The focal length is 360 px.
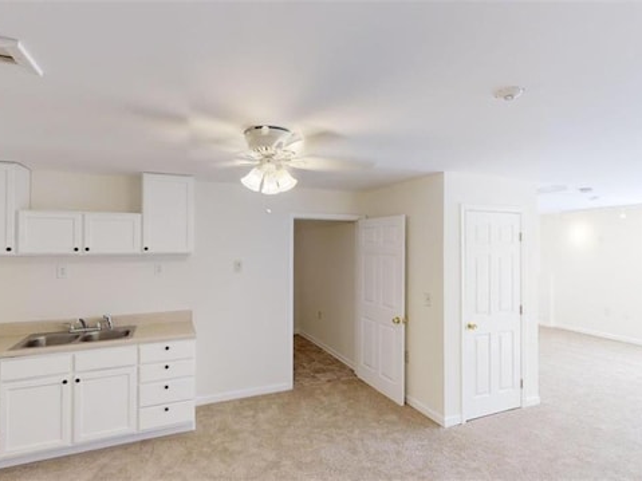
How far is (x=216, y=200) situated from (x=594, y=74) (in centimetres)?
332

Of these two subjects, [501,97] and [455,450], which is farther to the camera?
[455,450]

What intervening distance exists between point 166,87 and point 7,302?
9.71 feet

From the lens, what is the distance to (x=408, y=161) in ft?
9.57

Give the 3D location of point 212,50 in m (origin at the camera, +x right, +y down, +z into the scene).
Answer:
(-0.38, -0.67, 1.27)

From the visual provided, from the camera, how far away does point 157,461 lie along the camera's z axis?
9.22ft

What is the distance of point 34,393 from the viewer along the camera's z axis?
9.10 feet

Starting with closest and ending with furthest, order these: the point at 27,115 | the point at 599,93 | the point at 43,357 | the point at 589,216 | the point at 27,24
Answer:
1. the point at 27,24
2. the point at 599,93
3. the point at 27,115
4. the point at 43,357
5. the point at 589,216

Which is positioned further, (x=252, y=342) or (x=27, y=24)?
(x=252, y=342)

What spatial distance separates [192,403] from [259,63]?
9.64 feet

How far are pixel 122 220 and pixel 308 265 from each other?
143 inches

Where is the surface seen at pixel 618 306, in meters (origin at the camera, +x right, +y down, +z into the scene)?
(5.21, 1.15, 6.22)

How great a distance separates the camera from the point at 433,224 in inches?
136

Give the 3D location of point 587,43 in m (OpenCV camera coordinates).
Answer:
(0.91, -0.67, 1.22)

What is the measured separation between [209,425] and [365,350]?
76.0 inches

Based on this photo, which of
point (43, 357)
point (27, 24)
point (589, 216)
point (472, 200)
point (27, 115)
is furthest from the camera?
point (589, 216)

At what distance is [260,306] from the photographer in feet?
13.4

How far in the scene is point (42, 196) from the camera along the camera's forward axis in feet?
10.9

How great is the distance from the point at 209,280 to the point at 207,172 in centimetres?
118

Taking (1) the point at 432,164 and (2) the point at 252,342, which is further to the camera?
(2) the point at 252,342

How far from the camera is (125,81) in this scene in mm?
1509

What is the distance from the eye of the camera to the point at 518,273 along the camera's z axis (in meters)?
3.71

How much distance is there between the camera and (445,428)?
10.7 feet
